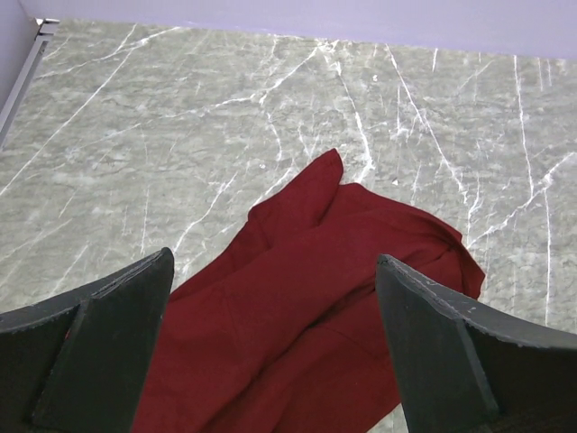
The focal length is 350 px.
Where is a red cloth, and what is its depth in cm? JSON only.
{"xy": [271, 345], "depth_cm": 30.5}
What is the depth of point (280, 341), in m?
0.306
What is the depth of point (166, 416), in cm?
29.8
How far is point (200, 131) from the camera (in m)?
0.478
